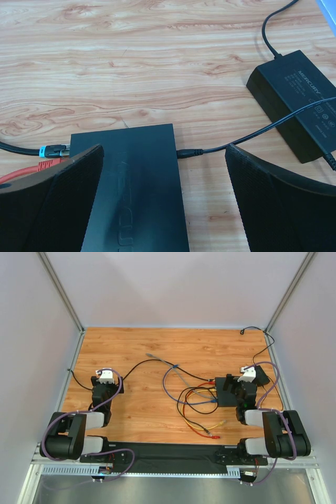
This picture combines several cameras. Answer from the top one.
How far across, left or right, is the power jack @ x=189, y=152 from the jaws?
Right: 23 mm.
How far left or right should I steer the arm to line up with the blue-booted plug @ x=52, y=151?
Left: 109 mm.
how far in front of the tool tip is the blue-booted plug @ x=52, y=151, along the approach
26 mm.
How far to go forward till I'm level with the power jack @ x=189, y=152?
24 mm.
